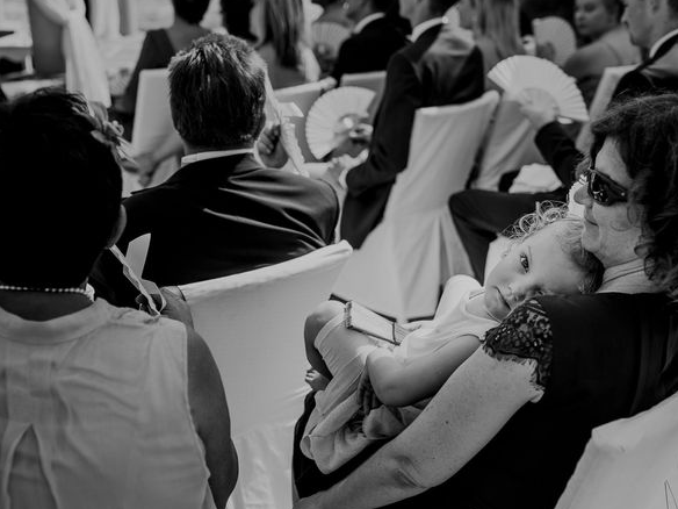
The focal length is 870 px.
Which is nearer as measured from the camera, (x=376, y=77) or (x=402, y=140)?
(x=402, y=140)

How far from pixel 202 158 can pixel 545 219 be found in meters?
0.93

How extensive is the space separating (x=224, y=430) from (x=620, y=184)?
0.76 metres

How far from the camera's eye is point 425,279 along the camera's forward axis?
4.12 m

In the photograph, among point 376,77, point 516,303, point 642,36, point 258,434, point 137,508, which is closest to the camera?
point 137,508

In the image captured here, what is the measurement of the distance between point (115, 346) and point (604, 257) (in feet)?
2.72

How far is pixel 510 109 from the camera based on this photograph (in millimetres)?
4052

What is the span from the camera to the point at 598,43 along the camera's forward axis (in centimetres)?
493

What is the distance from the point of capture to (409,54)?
150 inches

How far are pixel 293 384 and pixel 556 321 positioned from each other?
3.64 feet

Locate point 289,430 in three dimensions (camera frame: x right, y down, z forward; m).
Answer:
(-0.13, 0.47, 2.35)

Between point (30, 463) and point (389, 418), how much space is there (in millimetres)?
648

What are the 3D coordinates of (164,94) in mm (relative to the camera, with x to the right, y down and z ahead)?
(-812, -742, 4046)

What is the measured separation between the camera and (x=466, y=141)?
153 inches

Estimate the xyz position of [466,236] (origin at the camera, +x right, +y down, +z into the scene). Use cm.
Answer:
(56, -8, 388)

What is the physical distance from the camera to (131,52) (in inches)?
289

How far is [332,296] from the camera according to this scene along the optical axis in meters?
4.38

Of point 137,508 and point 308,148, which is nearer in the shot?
point 137,508

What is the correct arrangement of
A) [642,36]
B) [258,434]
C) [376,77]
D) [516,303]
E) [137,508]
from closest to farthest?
1. [137,508]
2. [516,303]
3. [258,434]
4. [642,36]
5. [376,77]

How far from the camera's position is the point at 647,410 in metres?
1.43

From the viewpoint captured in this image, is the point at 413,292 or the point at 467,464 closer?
the point at 467,464

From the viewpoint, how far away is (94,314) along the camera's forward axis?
1.28 m

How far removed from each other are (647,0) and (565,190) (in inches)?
34.9
